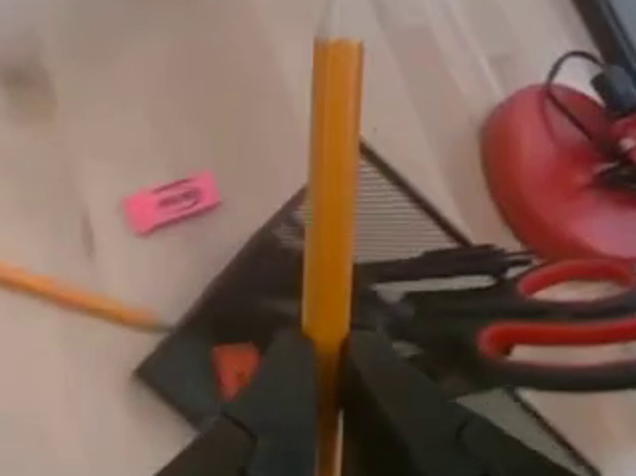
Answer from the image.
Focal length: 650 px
what is distance of the orange pencil near 331,168 to the camera
Answer:
105 millimeters.
Estimate how far pixel 473,166 lies from the orange pencil near 331,168 in the physical scene.
Answer:
I get 364 millimeters.
the camera and pixel 268,54 less than 800 millimeters apart? (Y/N)
Answer:
Y
What depth would a depth sensor at the camera report for pixel 473,166?
Answer:
Estimated at 452 millimeters.
Please tell me whether pixel 70,112 or pixel 214,451 is farther from the camera.
Answer:
Pixel 70,112 lies farther out.
